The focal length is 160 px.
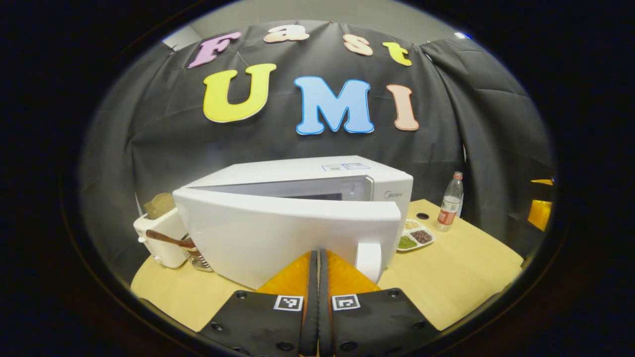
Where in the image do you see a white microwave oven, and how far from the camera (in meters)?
(317,174), 0.268 meters

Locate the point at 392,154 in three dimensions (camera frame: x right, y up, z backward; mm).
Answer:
(374, 158, -726)

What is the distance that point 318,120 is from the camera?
648 mm

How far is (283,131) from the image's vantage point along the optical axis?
627 millimetres

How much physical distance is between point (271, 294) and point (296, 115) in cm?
68.5

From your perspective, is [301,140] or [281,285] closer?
[281,285]

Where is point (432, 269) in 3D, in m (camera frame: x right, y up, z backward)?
(0.306, -0.265, -0.275)

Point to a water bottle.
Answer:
[449, 203]

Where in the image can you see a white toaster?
[167, 253]

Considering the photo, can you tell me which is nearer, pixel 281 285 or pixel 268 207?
pixel 281 285

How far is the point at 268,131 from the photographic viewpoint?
61.0cm

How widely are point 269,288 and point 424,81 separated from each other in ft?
4.202

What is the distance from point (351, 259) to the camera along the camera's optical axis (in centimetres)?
15.0

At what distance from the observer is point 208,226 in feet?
0.615

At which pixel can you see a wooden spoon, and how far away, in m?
(193, 250), 0.268 m

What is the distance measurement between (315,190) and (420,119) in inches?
33.93

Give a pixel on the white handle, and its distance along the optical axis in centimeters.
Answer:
[368,259], 12.2 centimeters

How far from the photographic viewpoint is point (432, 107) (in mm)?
693

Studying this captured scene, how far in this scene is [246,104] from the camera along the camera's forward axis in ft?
1.795

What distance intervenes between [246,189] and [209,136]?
20.45 inches

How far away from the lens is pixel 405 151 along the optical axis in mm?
727

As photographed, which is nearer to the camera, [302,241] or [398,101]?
[302,241]
